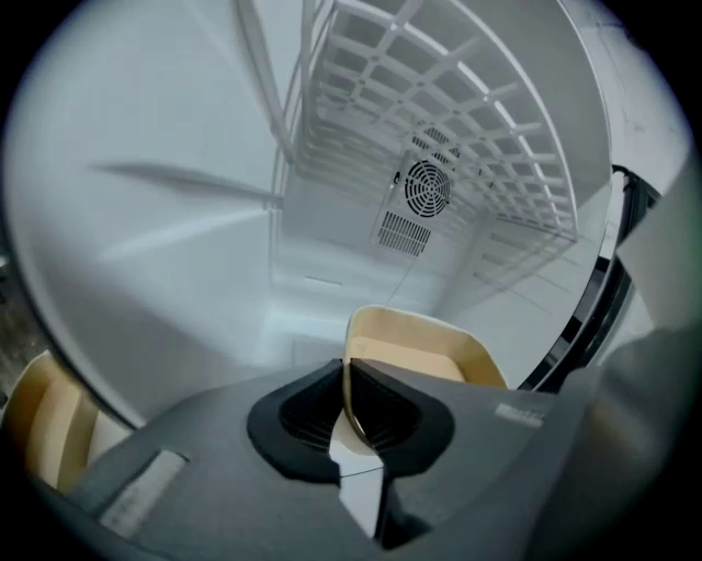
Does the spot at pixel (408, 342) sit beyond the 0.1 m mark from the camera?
Yes
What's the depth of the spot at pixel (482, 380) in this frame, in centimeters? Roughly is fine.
13 cm
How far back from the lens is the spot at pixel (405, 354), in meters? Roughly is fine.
0.15 m
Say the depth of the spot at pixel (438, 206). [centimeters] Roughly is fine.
22 cm
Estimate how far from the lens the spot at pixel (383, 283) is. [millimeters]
271 mm
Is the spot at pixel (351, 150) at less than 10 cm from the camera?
No
